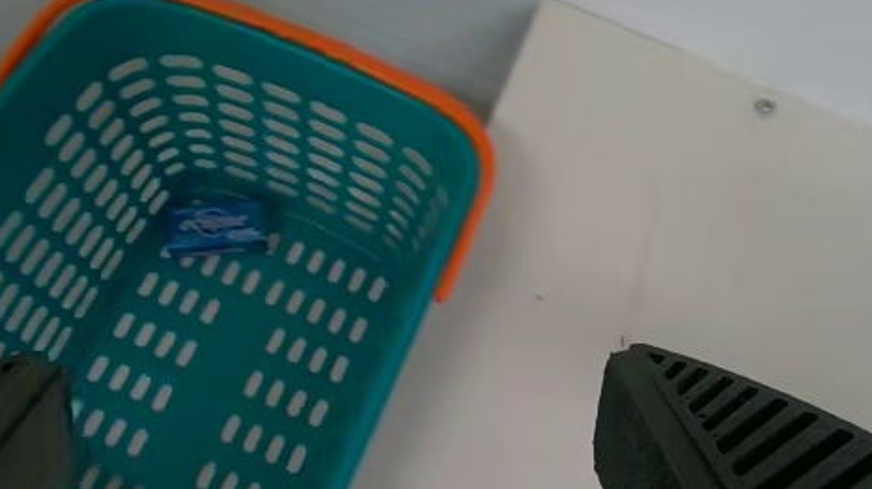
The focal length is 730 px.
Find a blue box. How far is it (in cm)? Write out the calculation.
Location: (215, 224)
Opposite edges: (161, 225), (267, 225)
Apparent span = 267 − 161 = 106 px
Actual span ≈ 8.3 cm
Depth = focal length × actual span / apparent span = 730 × 8.3 / 106 = 57.2 cm
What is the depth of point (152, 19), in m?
0.438
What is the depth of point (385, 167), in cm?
49.4
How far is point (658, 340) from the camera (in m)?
0.443
